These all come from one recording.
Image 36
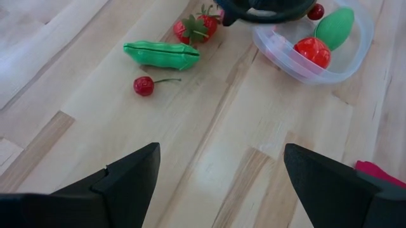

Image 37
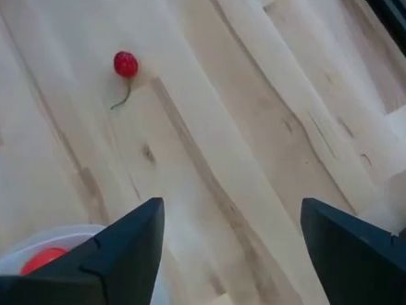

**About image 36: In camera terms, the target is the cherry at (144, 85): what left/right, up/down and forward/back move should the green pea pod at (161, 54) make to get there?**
left by 19 mm, down by 40 mm, back by 7 mm

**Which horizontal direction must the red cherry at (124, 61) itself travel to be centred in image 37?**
right

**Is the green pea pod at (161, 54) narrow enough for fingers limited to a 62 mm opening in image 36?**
yes

